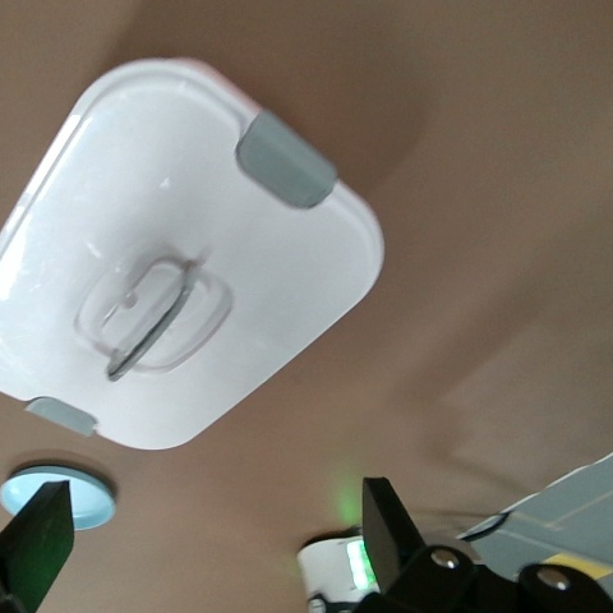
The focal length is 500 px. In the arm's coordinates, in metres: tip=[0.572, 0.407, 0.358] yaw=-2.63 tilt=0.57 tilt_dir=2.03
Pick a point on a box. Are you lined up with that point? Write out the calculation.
Box: at (171, 305)
Where the gripper would land: (238, 202)
Error right in the picture ≈ -0.050 m
Error up in the picture ≈ -0.080 m
Picture right, in the arm's axes = (cos(yaw), sin(yaw)) = (cos(-2.63), sin(-2.63)) = (-0.872, -0.490)
Picture up, in the arm's axes = (-sin(yaw), cos(yaw)) = (0.490, -0.872)
Move = error right × picture right + error up × picture up = -0.050 × (-0.872, -0.490) + (-0.080) × (0.490, -0.872) = (0.004, 0.094) m
Target = tip + move = (0.572, 0.407) + (0.004, 0.094) = (0.576, 0.501) m
Length of the move = √(0.004² + 0.094²) = 0.094 m
Lined up (within 0.02 m)? 0.094 ≥ 0.02, so no
